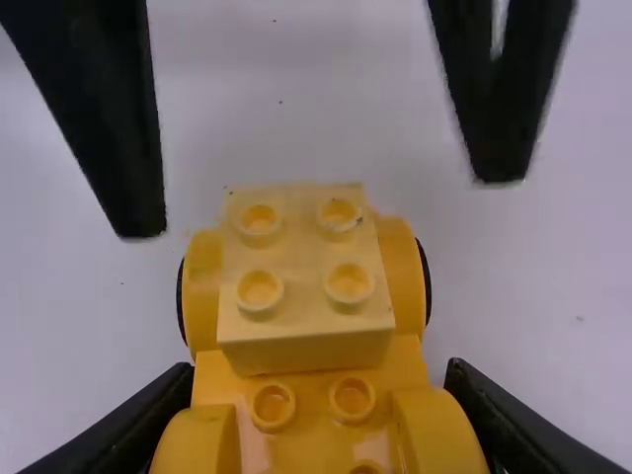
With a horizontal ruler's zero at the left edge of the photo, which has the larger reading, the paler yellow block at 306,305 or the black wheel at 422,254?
the black wheel

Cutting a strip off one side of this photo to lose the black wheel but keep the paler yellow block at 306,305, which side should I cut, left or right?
right

